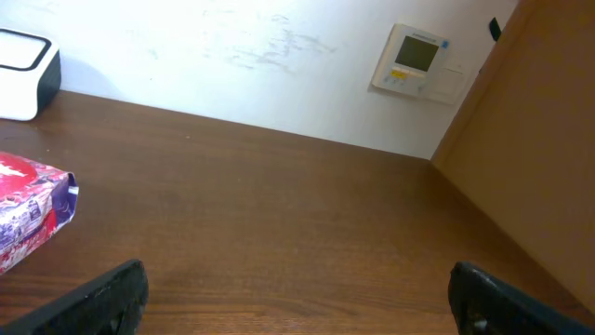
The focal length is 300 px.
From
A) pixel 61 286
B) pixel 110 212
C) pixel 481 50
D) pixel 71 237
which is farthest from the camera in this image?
pixel 481 50

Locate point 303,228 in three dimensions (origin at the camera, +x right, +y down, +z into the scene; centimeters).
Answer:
(1.1, 8.0, 39.2)

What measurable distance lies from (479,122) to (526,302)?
0.701m

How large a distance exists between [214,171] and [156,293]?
0.213 metres

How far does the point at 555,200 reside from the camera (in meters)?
0.492

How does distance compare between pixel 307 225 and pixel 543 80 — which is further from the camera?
pixel 543 80

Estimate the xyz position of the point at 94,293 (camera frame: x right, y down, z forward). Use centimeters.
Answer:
(-4.9, 3.1, 7.2)

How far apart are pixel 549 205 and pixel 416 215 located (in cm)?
22.1

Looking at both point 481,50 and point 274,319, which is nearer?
point 274,319

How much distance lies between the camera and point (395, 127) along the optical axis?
705mm

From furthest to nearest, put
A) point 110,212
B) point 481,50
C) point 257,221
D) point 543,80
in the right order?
point 481,50 > point 543,80 > point 257,221 > point 110,212

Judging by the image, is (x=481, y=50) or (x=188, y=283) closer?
(x=188, y=283)

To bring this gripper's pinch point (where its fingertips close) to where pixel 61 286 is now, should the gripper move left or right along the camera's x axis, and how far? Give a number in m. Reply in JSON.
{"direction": "left", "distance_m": 0.188}

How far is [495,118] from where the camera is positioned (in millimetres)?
623

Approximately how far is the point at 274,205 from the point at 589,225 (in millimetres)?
470

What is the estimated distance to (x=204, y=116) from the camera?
0.599 metres

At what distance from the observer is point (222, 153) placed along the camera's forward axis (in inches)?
19.68

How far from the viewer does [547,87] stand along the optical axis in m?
0.540

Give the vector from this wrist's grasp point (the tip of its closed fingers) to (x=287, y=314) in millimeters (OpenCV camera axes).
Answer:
(-6, 102, 184)

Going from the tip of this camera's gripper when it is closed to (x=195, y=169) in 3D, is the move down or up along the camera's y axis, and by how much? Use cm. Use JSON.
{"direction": "up", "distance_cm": 3.0}

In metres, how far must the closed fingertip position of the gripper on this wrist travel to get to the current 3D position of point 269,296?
0.216

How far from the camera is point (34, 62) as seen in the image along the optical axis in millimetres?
420

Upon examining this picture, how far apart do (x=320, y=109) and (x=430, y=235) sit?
0.331 metres

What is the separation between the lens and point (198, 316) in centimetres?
25.2

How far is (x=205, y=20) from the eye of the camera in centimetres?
52.2

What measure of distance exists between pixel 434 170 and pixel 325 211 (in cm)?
39.7

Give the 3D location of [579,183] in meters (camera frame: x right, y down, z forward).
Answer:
(0.445, 0.027, 0.467)
